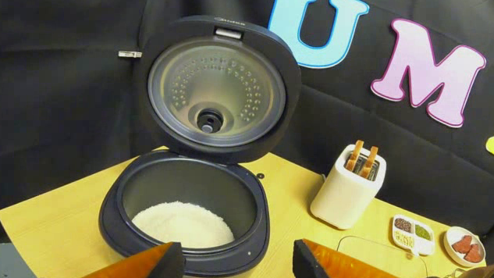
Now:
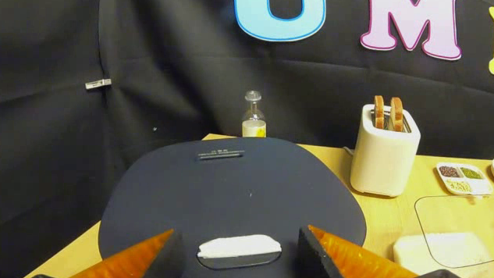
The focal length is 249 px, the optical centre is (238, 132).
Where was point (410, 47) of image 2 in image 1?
[416, 104]
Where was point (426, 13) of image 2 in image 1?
[444, 76]
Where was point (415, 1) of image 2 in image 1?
[438, 62]
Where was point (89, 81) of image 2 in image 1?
[123, 50]
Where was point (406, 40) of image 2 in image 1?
[414, 96]
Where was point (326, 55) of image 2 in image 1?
[335, 89]
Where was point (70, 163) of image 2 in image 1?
[81, 118]
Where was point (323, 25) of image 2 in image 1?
[342, 61]
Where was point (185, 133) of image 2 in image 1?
hidden
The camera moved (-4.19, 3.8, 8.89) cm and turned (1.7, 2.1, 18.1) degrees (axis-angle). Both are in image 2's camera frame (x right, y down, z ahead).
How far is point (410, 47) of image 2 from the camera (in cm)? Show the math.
In image 1: (416, 104)
Lens distortion: too large to triangulate
Estimated depth ~ 59.3 cm
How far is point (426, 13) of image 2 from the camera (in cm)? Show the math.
In image 1: (444, 76)
Lens distortion: too large to triangulate
Estimated depth ~ 53.0 cm
